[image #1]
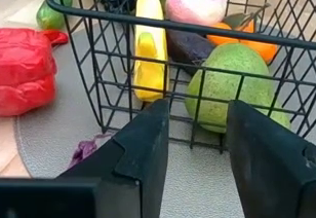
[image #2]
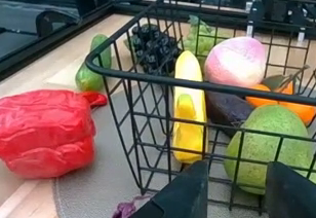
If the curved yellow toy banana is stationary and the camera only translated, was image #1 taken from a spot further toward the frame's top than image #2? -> no
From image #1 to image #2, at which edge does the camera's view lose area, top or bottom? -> bottom
